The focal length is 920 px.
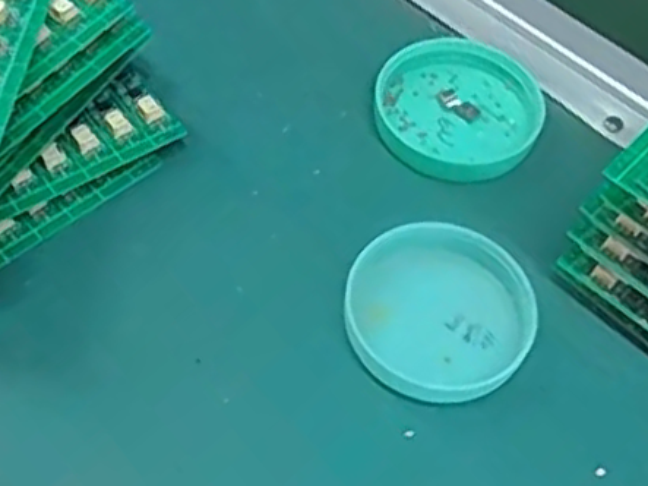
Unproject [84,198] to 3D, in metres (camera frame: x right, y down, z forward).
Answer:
(-0.090, -0.017, 0.342)

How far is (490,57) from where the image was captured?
389 millimetres

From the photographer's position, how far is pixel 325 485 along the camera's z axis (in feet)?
0.952

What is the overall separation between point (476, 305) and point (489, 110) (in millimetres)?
96

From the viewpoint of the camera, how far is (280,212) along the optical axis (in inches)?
13.78

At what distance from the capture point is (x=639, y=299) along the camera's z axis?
1.050ft

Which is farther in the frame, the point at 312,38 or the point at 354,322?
the point at 312,38

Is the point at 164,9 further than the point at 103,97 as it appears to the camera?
Yes

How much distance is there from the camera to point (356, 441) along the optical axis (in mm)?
299

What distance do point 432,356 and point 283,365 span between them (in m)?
0.052

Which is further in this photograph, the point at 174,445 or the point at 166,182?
the point at 166,182

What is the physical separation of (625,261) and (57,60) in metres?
0.206

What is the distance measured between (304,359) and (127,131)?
0.372 feet

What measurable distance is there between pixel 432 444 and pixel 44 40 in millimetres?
190

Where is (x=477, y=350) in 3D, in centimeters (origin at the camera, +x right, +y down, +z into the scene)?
(5.3, 3.7, 32.1)

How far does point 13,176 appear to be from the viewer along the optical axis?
0.322m

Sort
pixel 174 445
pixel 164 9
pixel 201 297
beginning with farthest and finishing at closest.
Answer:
pixel 164 9 > pixel 201 297 > pixel 174 445

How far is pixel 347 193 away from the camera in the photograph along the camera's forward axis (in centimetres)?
35.6

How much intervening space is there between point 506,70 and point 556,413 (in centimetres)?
15.1

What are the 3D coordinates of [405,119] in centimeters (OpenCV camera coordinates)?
(3.4, -5.1, 37.8)

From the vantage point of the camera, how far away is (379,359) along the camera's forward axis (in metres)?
0.315

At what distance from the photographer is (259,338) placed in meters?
0.316

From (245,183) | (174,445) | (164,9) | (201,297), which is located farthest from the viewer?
(164,9)
